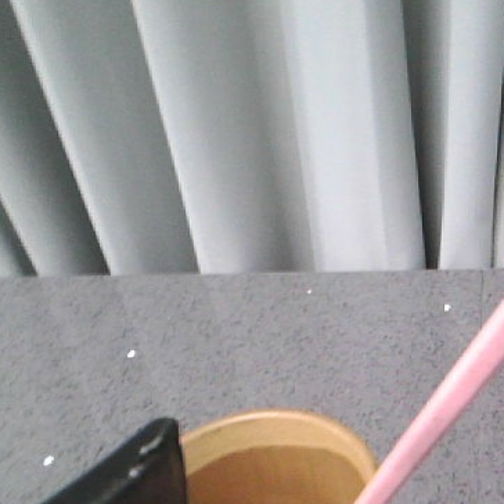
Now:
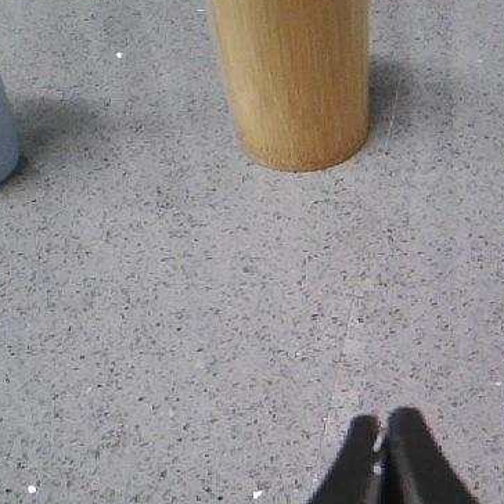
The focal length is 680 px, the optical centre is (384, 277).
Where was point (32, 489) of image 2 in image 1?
out of view
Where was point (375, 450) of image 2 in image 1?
on the gripper
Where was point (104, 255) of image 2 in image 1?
out of view
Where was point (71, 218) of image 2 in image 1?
out of view
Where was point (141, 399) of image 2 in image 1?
out of view
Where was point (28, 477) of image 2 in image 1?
out of view
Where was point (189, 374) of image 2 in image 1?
out of view
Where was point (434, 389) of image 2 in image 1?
out of view
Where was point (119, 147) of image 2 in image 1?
out of view
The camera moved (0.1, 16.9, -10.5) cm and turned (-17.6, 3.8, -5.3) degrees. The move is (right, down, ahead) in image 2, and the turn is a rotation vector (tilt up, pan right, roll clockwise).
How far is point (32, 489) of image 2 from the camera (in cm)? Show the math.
Match in image 1: out of view, so can't triangulate
Depth ≈ 26.8 cm
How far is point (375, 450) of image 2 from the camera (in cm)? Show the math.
Match in image 1: it moves with the camera, so can't triangulate
Depth ≈ 9.8 cm
